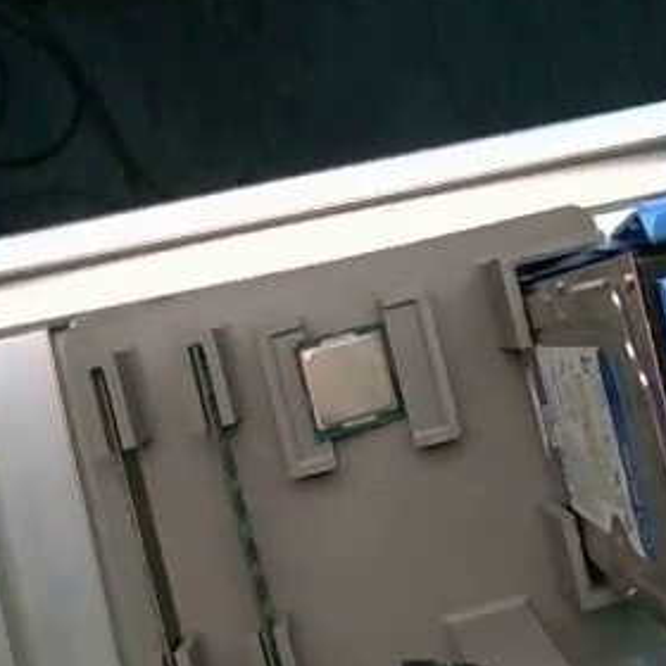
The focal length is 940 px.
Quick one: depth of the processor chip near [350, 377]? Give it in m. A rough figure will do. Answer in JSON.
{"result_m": 0.35}
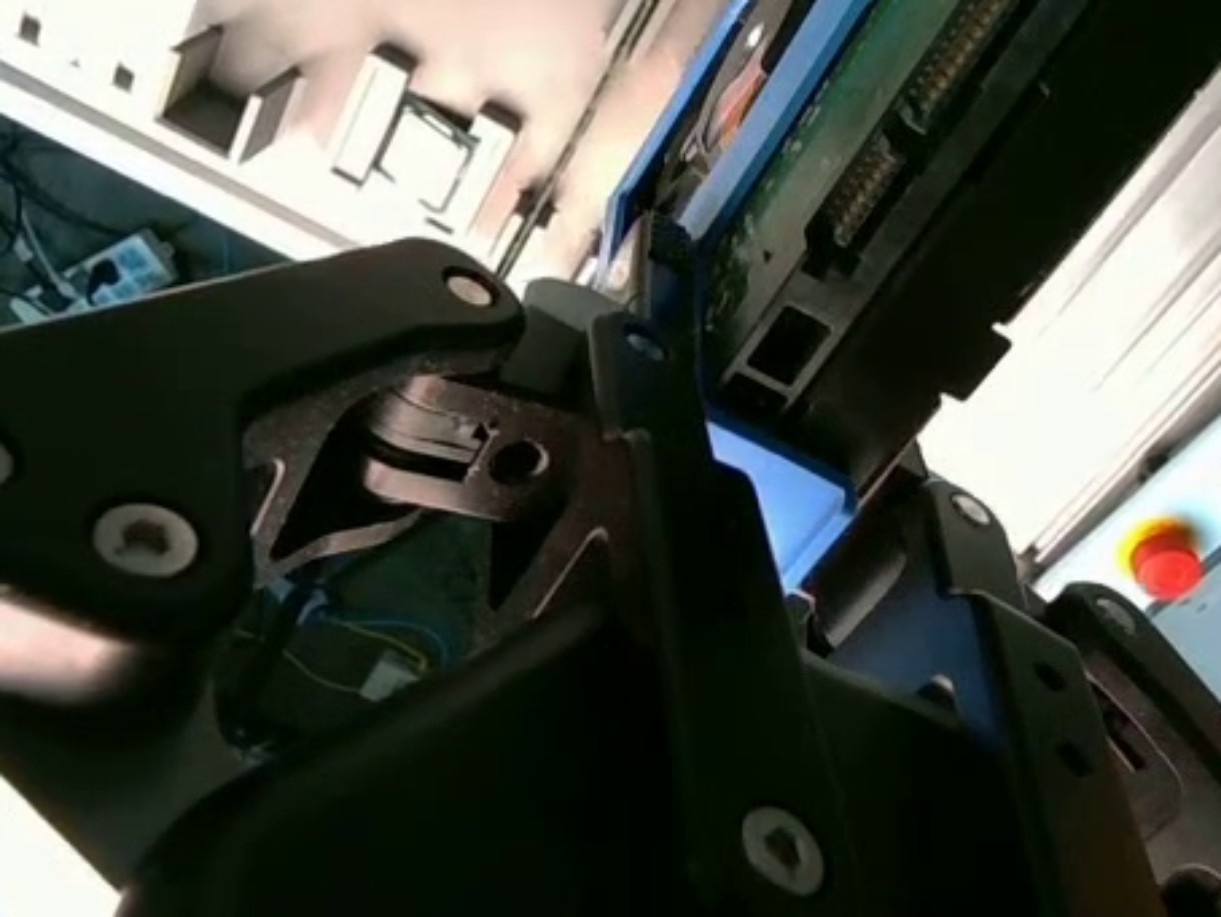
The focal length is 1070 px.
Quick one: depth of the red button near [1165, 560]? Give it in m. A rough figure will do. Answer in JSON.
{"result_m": 0.48}
